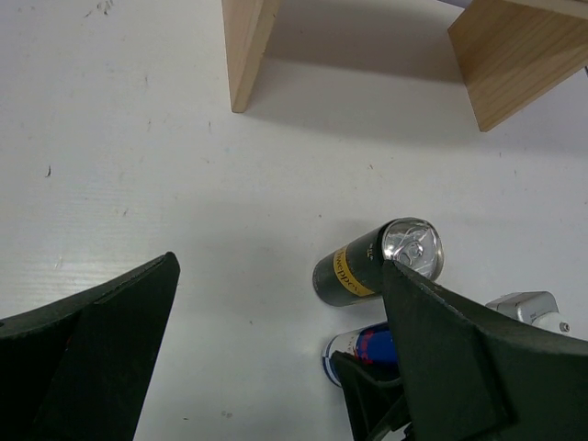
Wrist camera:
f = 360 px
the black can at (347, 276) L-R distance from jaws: right: 5.2 cm
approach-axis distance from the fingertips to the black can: 8.1 cm
